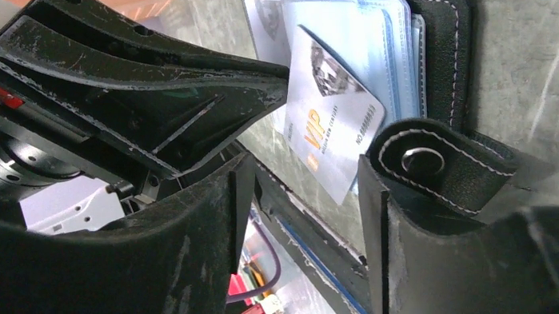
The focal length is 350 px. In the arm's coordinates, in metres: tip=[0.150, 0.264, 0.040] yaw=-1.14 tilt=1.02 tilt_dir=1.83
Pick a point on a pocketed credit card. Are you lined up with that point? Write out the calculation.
Pocketed credit card: at (334, 110)
Going straight down, the gripper lands at: (343, 147)
Gap right in the image ~ -0.006 m
Gap up in the image ~ 0.017 m
Image right, in the arm's axes = (cos(yaw), sin(yaw)) = (cos(-1.14), sin(-1.14)) = (0.418, -0.909)
Image up, in the arm's axes = (-sin(yaw), cos(yaw)) = (0.909, 0.418)
Move = gap right * image right + gap up * image up = -0.006 * (0.418, -0.909) + 0.017 * (0.909, 0.418) = (0.013, 0.013) m
Goal = tip + move = (0.150, 0.264) + (0.013, 0.013) = (0.163, 0.277) m
Length of the move = sqrt(0.013**2 + 0.013**2) = 0.018 m
Lined up (within 0.02 m)? 0.018 < 0.02, so yes
